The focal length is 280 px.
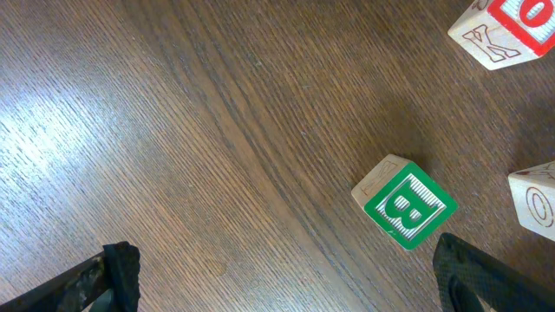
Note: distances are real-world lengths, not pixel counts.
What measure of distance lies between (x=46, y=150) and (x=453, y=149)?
23.1 centimetres

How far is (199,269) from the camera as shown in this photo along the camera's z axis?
0.546 ft

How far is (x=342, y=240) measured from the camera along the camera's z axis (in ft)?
0.516

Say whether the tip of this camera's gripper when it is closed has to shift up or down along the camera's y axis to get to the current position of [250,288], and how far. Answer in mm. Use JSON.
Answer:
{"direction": "down", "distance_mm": 44}

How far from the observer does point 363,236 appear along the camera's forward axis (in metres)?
0.156

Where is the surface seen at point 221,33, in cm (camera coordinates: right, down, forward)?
(-3.0, -6.6, 14.9)

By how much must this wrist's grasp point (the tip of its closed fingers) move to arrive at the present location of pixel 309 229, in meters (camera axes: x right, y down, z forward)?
(0.018, 0.007, 0.063)

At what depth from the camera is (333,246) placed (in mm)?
158

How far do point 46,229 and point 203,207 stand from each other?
0.102 meters

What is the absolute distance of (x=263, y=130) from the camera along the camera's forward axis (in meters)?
0.154

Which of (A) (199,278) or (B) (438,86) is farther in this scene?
(A) (199,278)

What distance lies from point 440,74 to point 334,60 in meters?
0.055

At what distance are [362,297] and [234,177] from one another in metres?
0.101

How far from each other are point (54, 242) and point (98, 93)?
97 mm

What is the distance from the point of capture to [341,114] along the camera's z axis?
14.9 centimetres

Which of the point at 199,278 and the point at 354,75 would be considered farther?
the point at 199,278

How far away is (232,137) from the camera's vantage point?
15.5 cm

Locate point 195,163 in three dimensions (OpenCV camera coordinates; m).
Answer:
(-0.047, 0.004, 0.159)

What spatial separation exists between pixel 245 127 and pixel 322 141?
0.138ft

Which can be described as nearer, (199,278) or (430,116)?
(430,116)

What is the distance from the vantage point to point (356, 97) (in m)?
0.148

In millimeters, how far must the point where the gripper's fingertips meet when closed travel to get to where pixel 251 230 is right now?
68

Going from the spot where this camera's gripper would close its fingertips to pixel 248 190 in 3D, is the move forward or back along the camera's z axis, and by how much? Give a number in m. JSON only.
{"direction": "forward", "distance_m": 0.063}

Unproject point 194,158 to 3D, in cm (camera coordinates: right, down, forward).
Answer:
(-4.7, 0.1, 15.9)

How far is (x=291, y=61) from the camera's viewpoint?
14.8 centimetres
